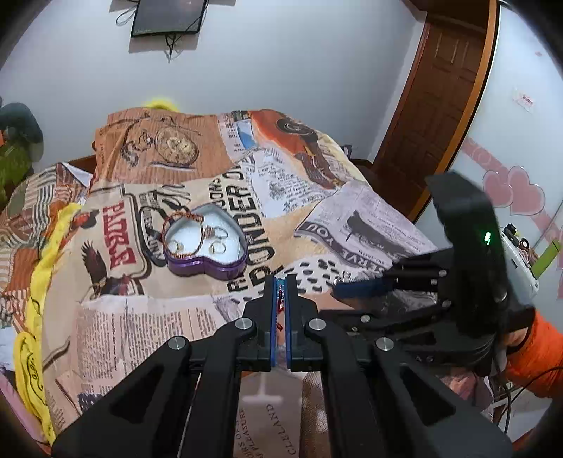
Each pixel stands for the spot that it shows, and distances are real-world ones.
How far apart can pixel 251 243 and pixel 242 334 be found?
22.0 centimetres

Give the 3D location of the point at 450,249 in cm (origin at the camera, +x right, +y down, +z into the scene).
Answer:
(16.2, 2.2, 16.1)

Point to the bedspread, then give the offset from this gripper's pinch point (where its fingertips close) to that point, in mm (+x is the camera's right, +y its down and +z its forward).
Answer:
[352,218], offset (118, -48, 219)

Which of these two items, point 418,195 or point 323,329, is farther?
point 418,195

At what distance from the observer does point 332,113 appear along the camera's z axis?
162.7cm

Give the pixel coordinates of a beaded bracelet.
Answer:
[183,226]

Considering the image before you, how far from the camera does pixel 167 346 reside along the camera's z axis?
0.061 meters

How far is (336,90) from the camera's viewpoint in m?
1.467

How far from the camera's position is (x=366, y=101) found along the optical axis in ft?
5.418

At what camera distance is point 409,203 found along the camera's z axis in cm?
182.3

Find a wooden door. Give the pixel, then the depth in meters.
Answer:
(440,106), 1.295 meters

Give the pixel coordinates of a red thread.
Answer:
(280, 299)

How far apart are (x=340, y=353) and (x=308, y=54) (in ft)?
5.509

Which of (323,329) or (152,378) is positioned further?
(323,329)

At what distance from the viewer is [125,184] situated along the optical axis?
1.240 feet

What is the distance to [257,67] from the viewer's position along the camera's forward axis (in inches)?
43.96

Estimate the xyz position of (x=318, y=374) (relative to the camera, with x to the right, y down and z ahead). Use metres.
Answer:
(0.029, 0.114, 0.138)

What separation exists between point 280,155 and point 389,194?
1806mm

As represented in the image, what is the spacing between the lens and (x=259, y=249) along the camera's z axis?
28.6cm

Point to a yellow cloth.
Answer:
[39,282]

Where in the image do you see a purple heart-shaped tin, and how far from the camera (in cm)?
[206, 262], 22.7 cm

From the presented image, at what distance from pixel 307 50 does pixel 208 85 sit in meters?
0.726

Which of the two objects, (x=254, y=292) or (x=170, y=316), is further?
(x=254, y=292)
